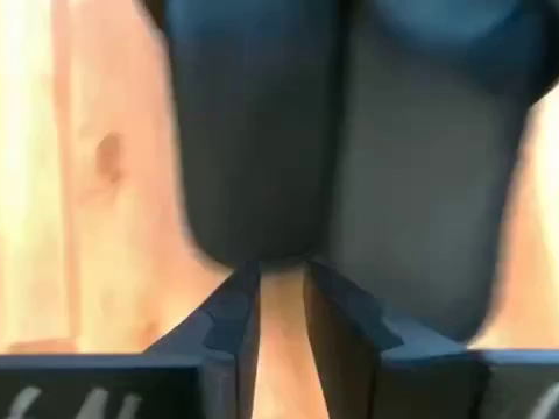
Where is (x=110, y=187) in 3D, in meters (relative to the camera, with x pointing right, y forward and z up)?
(-0.100, 0.215, 0.013)

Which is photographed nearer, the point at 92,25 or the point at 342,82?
the point at 342,82

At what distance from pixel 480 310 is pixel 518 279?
2.8 cm

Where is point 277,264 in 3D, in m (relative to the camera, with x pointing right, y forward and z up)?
(-0.001, 0.200, -0.029)

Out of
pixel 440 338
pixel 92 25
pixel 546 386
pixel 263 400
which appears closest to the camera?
pixel 546 386

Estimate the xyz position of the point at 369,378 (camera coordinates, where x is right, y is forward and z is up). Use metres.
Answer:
(0.015, 0.063, -0.028)

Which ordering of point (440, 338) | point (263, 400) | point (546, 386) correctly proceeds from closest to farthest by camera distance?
point (546, 386)
point (440, 338)
point (263, 400)

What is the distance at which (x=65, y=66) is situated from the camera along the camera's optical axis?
0.228 meters

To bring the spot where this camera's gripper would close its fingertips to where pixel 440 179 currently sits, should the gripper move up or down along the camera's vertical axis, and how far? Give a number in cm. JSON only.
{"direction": "up", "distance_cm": 3.4}

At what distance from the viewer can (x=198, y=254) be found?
8.21 inches

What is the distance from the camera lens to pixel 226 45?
0.651ft

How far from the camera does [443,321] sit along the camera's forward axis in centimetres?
19.2

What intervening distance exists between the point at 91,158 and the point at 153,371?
0.215 m

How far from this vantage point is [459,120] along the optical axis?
19.6 cm

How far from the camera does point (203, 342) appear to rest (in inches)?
2.35

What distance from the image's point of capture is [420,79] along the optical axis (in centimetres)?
19.6

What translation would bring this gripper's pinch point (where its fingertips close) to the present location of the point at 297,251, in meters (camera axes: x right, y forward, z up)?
(0.007, 0.087, -0.003)

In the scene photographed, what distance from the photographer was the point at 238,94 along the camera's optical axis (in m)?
0.196

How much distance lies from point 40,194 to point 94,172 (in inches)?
1.41

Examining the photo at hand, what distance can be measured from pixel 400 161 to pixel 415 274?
2.22 inches

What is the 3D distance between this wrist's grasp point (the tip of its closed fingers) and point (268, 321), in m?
0.101

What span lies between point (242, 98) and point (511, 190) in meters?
0.149

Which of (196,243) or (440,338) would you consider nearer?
(440,338)

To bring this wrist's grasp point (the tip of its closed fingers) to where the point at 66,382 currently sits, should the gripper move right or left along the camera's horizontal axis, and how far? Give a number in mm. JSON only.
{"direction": "left", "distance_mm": 21}

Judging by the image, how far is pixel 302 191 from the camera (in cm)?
19.7

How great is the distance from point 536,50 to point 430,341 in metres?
0.205

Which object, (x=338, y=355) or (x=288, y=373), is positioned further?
(x=288, y=373)
